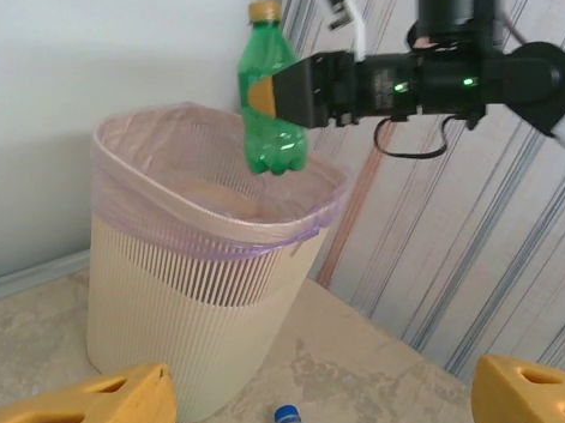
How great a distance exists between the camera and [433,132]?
2.520 ft

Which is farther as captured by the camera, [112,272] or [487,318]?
[487,318]

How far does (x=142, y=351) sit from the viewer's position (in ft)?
1.713

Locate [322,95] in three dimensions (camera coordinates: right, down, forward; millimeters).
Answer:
(34, -100, 398)

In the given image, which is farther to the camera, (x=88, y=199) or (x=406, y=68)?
(x=88, y=199)

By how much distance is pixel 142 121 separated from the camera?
0.545m

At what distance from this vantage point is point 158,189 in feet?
1.355

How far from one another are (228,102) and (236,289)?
1.959 feet

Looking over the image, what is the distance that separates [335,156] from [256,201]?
0.900 feet

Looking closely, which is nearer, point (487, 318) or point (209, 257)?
point (209, 257)

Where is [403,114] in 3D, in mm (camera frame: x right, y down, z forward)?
(109, -87, 412)

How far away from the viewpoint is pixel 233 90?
95.4 cm

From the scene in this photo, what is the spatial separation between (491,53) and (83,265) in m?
0.660

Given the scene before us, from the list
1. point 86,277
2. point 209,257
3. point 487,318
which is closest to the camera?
point 209,257

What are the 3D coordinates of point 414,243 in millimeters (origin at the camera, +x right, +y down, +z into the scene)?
(238, 58, 830)

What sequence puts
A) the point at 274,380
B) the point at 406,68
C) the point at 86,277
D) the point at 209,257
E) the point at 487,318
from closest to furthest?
the point at 406,68 → the point at 209,257 → the point at 274,380 → the point at 86,277 → the point at 487,318

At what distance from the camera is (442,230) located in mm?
795

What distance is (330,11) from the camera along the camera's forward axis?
0.400 metres

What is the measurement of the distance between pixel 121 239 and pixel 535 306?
638mm

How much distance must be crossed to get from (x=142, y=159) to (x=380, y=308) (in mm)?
548

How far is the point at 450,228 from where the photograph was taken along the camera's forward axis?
0.786 metres

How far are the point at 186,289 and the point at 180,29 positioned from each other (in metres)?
0.500

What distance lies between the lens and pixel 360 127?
84.0cm
